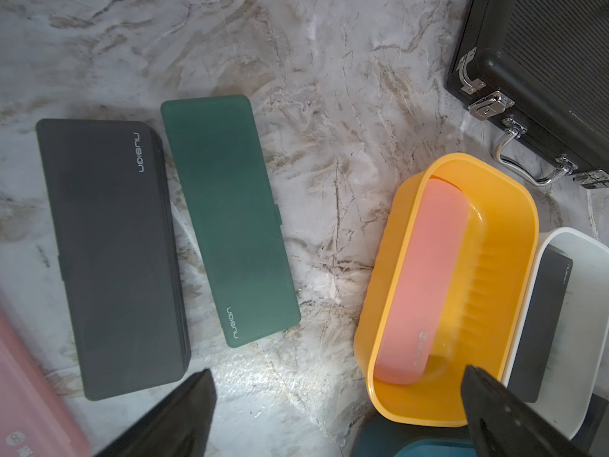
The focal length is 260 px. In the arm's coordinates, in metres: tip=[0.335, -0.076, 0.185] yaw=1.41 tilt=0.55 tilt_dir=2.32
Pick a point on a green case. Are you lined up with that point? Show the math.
Green case: pixel (230, 221)
Going straight down, the gripper lands at: (281, 289)
Offset right in the image ≈ -0.043 m
Offset up in the image ≈ 0.058 m
Image right, in the arm's axes = (cos(yaw), sin(yaw)) = (cos(1.41), sin(1.41)) = (0.160, 0.987)
Image up, in the arm's axes = (-sin(yaw), cos(yaw)) = (-0.987, 0.160)
Move = offset right · image right + offset up · image up = -0.043 · (0.160, 0.987) + 0.058 · (-0.987, 0.160) = (-0.064, -0.033) m
Goal = tip + move = (0.335, -0.076) + (-0.064, -0.033) = (0.271, -0.109) m
Length of the move = √((-0.064)² + (-0.033)²) = 0.072 m
Lined up (within 0.02 m)? 0.072 ≥ 0.02, so no
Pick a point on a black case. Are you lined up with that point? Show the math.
Black case: pixel (112, 257)
Going straight down, the gripper lands at: (281, 289)
Offset right in the image ≈ -0.125 m
Offset up in the image ≈ 0.033 m
Image right, in the arm's axes = (cos(yaw), sin(yaw)) = (cos(1.41), sin(1.41)) = (0.160, 0.987)
Image up, in the arm's axes = (-sin(yaw), cos(yaw)) = (-0.987, 0.160)
Move = offset right · image right + offset up · image up = -0.125 · (0.160, 0.987) + 0.033 · (-0.987, 0.160) = (-0.053, -0.118) m
Goal = tip + move = (0.335, -0.076) + (-0.053, -0.118) = (0.282, -0.194) m
Length of the move = √((-0.053)² + (-0.118)²) = 0.129 m
Lined up (within 0.02 m)? 0.129 ≥ 0.02, so no
